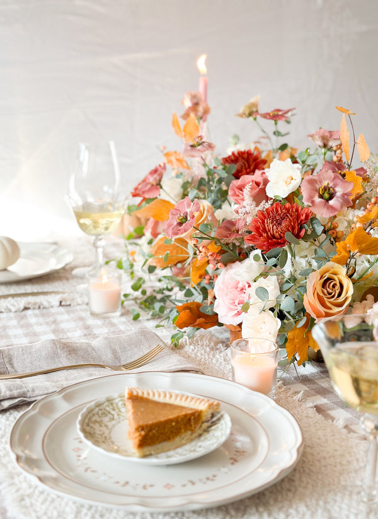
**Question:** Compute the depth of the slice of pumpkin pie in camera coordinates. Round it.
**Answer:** 74 cm

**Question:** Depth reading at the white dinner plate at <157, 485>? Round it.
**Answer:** 70 cm

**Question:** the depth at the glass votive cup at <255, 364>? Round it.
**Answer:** 88 cm

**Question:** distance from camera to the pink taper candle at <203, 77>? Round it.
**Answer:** 135 cm

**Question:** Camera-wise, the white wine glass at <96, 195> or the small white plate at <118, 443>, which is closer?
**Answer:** The small white plate

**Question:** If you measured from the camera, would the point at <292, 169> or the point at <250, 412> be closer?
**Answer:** The point at <250, 412>

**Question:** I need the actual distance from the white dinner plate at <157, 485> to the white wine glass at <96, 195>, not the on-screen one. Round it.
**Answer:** 79 cm

